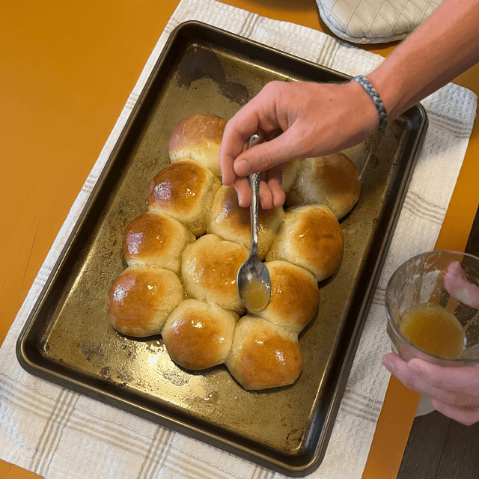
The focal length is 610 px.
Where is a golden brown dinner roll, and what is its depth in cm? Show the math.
Location: (213, 271)
Opposite edges: (203, 236), (224, 308)
Size in pixels = sqrt((224 - 203)^2 + (308 - 236)^2) = 75 px
Actual size ≈ 7.6 cm
Distance from the camera = focal length * actual size / size in pixels = 610 * 7.6 / 75 = 61.8 cm
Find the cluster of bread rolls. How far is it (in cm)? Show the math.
Location: (215, 251)
Opposite edges: (171, 357), (294, 162)
Size in pixels = sqrt((294 - 171)^2 + (357 - 162)^2) = 231 px
Actual size ≈ 23.5 cm
Distance from the camera = focal length * actual size / size in pixels = 610 * 23.5 / 231 = 62.1 cm
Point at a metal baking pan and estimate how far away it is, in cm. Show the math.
Location: (99, 261)
Opposite edges: (178, 429), (260, 44)
Size in pixels = sqrt((260 - 178)^2 + (429 - 44)^2) = 394 px
Actual size ≈ 41.0 cm
Distance from the camera = focal length * actual size / size in pixels = 610 * 41.0 / 394 = 63.5 cm
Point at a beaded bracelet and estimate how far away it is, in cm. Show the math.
Location: (374, 99)
Opposite edges: (360, 75), (385, 128)
Size in pixels = sqrt((385 - 360)^2 + (128 - 75)^2) = 59 px
Actual size ≈ 5.3 cm
Distance from the camera = focal length * actual size / size in pixels = 610 * 5.3 / 59 = 54.8 cm
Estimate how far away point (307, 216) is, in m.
0.63
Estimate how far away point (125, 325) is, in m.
0.61
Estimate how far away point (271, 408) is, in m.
0.61
